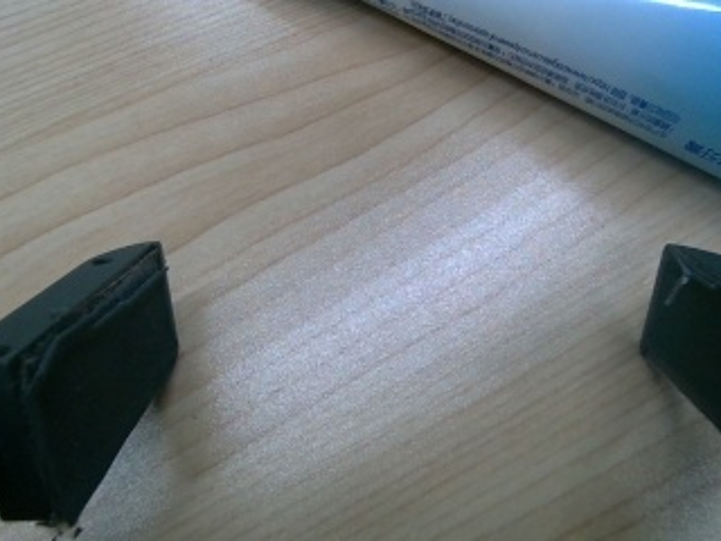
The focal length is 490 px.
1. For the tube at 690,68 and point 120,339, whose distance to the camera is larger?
tube at 690,68
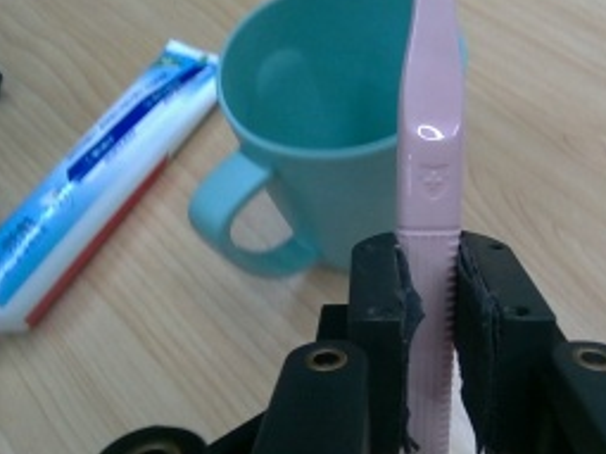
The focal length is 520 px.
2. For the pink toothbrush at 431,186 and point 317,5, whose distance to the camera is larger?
point 317,5
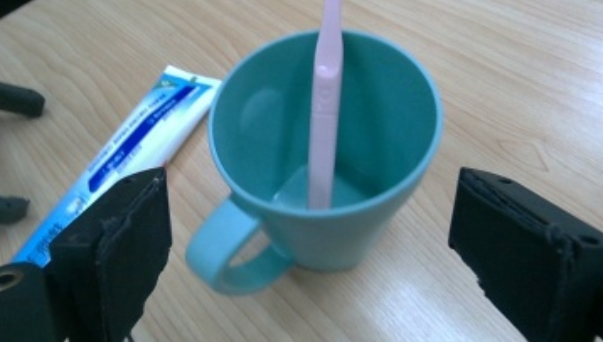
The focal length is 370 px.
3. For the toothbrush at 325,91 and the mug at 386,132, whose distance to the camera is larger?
mug
